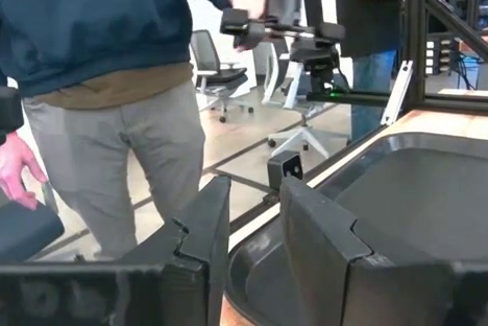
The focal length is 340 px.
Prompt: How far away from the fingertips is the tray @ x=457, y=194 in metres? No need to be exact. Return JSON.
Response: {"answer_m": 0.41}

